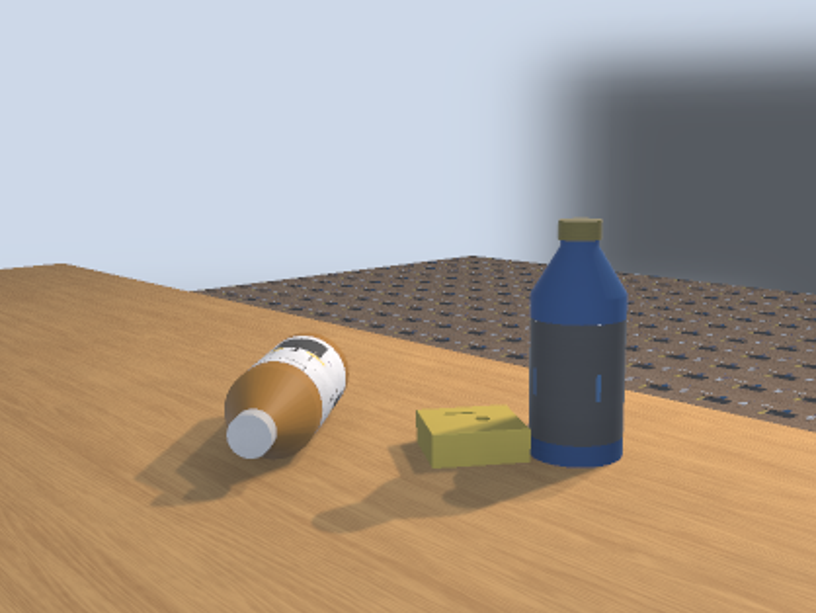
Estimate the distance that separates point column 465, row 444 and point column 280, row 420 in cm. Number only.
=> 12.8
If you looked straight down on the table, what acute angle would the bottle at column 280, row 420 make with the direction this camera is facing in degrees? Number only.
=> 7
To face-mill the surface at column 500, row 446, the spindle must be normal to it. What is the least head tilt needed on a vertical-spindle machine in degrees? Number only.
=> 90
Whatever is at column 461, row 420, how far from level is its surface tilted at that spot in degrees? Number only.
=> 0
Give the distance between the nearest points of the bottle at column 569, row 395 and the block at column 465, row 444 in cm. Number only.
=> 0.4
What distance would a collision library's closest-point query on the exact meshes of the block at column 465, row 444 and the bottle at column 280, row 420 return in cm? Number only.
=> 6.4
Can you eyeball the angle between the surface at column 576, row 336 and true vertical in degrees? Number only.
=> 0
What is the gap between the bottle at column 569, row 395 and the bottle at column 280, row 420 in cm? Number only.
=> 14.6
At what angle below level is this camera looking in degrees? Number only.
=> 10
